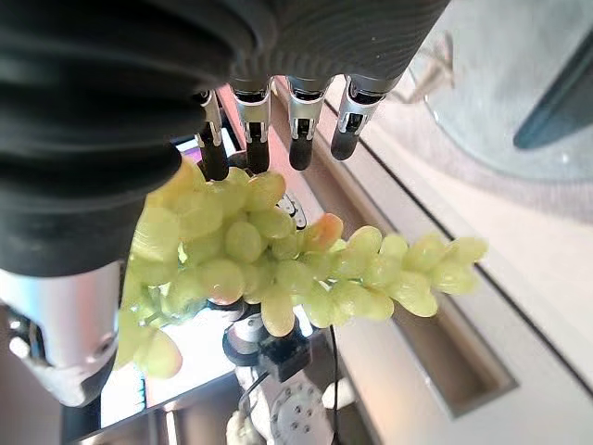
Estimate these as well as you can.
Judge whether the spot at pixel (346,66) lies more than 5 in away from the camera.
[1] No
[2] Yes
1
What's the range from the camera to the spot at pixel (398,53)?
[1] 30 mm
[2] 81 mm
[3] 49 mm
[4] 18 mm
2
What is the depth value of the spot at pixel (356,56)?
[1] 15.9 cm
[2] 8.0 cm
2
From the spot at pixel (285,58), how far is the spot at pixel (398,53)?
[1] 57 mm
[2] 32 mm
2
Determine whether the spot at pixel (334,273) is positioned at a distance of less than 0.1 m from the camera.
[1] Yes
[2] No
2
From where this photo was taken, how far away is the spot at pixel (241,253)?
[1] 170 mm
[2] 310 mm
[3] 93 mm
1
